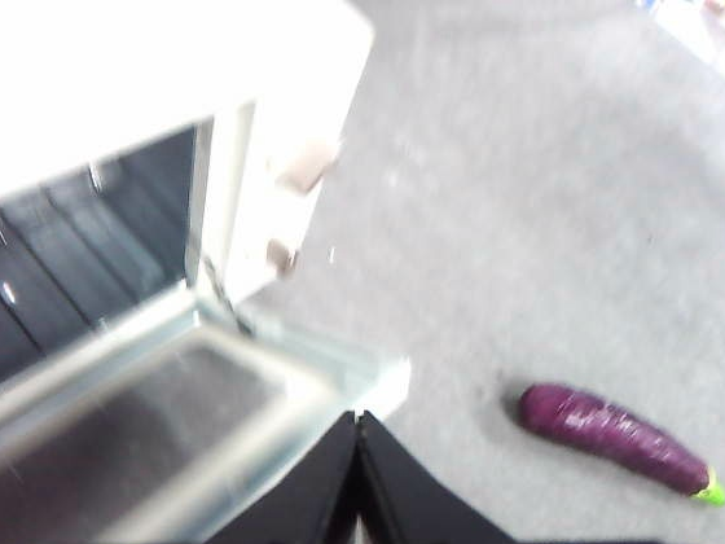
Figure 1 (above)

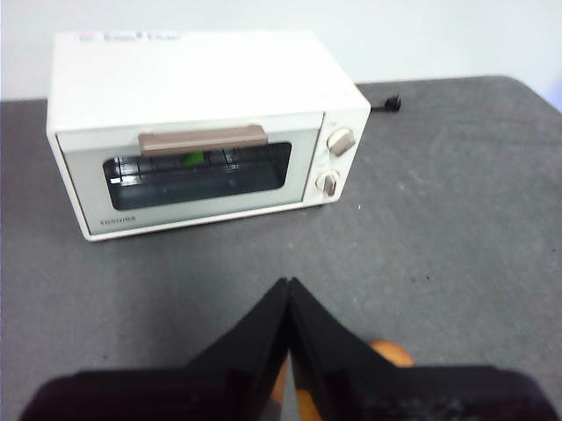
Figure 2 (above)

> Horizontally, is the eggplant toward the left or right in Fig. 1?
right
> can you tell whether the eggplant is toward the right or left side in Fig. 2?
left
